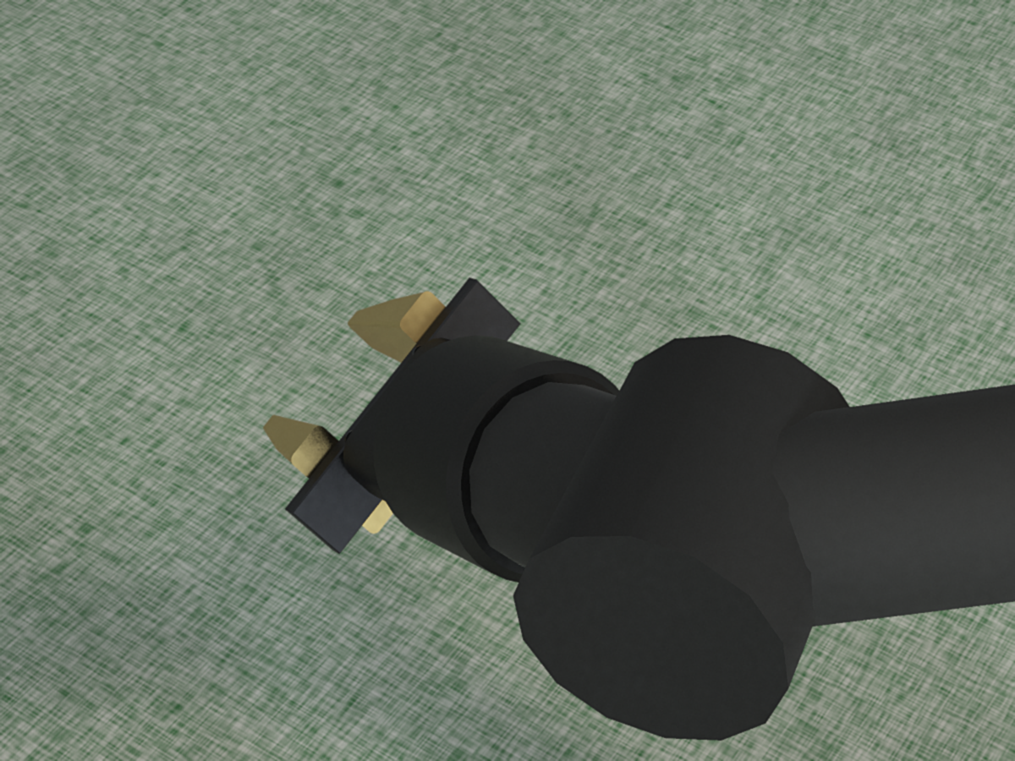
Estimate, in the real 3D scene, the distance from point 334,533 to point 307,418. In inches, please. Tell me briefly. -> approx 22.1 inches
Need depth of point 962,658 from the camera. In inches, please. Tell me briefly. -> Somewhere near 42.7 inches.
Point 307,418 is how far from the camera (inches)? Tell me briefly. -> Somewhere near 47.1 inches.
